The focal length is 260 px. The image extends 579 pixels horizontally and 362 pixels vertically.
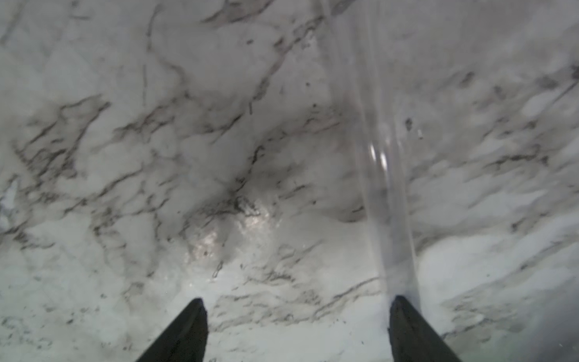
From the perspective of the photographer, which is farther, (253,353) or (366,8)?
(253,353)

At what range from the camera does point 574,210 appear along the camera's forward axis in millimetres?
101

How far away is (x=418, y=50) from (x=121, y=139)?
0.326 ft

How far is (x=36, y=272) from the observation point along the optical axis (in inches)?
4.42

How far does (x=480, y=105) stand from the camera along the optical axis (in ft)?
0.276

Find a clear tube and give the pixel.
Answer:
[372,143]

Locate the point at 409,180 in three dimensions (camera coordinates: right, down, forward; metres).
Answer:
(0.044, -0.001, 0.095)

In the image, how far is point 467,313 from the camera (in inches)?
4.86

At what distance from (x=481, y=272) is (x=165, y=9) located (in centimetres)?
14.9

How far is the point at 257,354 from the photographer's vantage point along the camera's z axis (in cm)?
13.4

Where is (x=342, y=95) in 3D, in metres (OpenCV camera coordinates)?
(0.017, -0.026, 0.083)

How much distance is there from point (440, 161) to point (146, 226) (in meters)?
0.112

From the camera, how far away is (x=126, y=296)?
0.118m

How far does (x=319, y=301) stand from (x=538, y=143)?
0.101 meters

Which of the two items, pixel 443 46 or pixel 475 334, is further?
pixel 475 334

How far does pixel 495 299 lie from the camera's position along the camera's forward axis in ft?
0.394

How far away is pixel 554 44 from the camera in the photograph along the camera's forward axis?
7.7 centimetres
